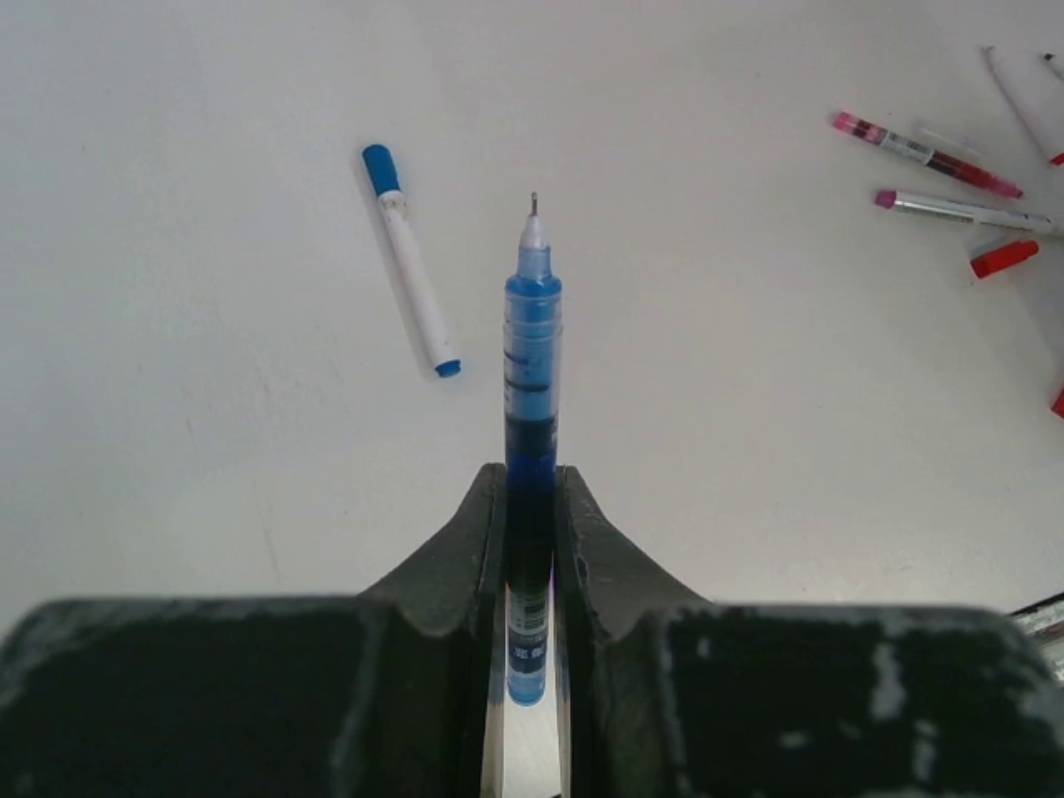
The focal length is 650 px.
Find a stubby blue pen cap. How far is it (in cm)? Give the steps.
Position in the image: (378, 162)
Edge pixels: (373, 144), (388, 190)
Size in pixels = √((388 - 373)² + (190 - 144)²) = 48 px
Real size ≈ 3.0 cm
Depth = focal length · real size / size in pixels = 650 · 3.0 / 48 = 40.6 cm
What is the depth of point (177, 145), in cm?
39.3
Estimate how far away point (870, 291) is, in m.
0.38
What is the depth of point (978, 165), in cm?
38.4
